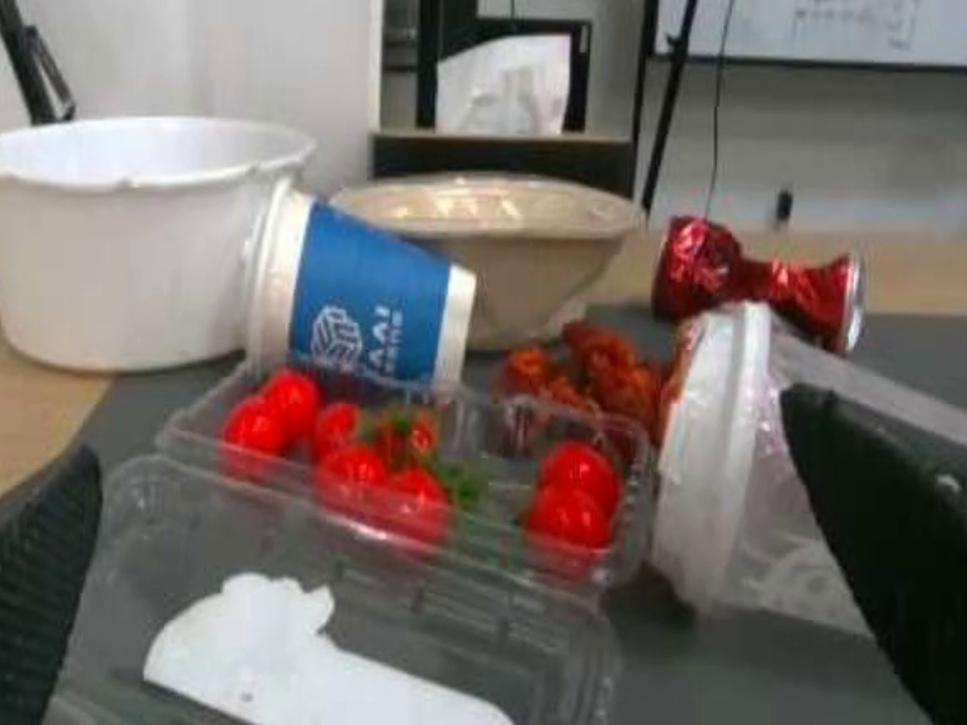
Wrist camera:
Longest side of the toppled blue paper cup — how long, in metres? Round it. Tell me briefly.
close to 0.12 meters
